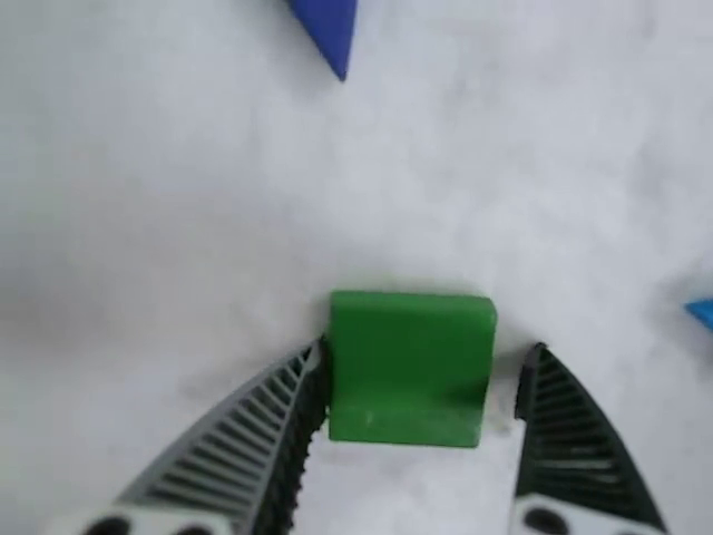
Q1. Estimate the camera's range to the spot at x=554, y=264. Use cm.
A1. 10.7cm

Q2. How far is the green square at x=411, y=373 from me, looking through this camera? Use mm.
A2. 106mm

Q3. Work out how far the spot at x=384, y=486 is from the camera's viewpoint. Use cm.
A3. 12.8cm

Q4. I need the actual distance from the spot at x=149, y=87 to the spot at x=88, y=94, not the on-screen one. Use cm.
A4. 1.2cm

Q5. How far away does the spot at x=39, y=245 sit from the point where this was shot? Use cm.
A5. 10.6cm

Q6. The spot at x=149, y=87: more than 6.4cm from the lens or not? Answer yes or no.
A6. yes

